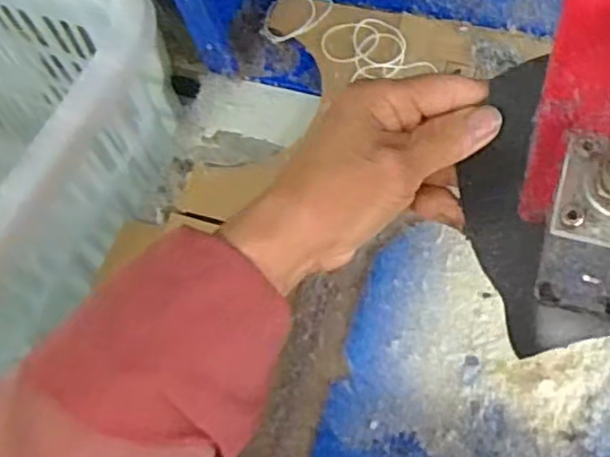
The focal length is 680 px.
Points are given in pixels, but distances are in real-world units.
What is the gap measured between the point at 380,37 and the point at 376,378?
0.307 metres

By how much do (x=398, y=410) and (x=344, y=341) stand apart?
64 millimetres

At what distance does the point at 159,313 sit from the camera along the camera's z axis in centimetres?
30.2

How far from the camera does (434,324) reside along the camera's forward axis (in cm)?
49.6

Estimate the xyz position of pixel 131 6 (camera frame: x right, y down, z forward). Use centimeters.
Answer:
(-12.9, -17.2, 53.3)

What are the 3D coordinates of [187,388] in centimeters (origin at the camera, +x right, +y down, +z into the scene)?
(-4.6, 6.5, 29.9)

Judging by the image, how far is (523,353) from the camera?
330 mm

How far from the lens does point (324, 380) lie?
1.664 feet

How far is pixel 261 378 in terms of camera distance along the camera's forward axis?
329 millimetres

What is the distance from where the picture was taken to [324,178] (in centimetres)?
31.1

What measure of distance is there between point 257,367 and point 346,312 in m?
0.203

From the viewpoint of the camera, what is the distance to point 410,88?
32.4 centimetres

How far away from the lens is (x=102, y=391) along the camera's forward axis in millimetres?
289

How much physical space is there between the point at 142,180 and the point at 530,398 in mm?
404

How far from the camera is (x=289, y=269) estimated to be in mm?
325

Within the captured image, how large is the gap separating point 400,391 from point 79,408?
0.839 feet

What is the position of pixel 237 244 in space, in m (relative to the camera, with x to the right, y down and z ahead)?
(-0.028, 0.006, 0.313)
